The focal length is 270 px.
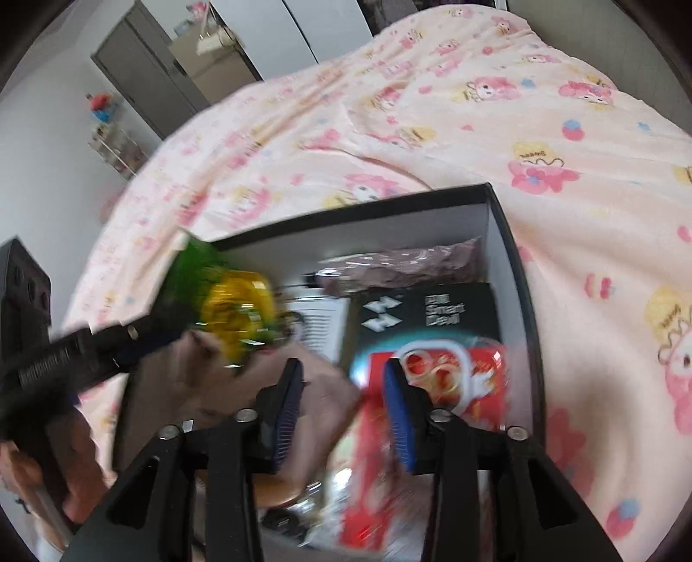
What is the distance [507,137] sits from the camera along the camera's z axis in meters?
0.22

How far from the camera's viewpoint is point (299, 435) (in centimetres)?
15.6

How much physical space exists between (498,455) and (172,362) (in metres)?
0.28

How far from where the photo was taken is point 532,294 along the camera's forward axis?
0.16 m

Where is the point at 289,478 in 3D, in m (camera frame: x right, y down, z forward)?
(-0.035, 0.122, 0.146)

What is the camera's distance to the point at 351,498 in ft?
0.43

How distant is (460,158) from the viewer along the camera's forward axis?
25.0 centimetres

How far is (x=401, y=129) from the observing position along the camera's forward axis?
333mm

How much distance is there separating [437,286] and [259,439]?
16.1 centimetres

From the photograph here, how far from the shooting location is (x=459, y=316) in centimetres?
17.4

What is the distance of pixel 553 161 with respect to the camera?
0.579ft

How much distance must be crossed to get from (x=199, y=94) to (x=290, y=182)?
2.45 m

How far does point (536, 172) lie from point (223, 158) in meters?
0.61

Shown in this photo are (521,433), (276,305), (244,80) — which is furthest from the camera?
(244,80)

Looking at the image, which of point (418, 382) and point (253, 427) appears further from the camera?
point (418, 382)

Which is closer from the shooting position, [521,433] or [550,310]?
[521,433]

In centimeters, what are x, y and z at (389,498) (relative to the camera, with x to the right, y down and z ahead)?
(2.7, 11.8, 12.1)

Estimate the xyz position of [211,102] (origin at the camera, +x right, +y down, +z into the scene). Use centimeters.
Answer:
(-100.8, -148.1, 145.9)

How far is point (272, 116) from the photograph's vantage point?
0.56 meters

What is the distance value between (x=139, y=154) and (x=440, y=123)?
2799mm

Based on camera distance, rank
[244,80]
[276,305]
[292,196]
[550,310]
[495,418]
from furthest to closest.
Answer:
[244,80] > [292,196] > [276,305] > [550,310] > [495,418]

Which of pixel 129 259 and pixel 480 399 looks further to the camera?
pixel 129 259

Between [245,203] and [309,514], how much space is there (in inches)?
16.46
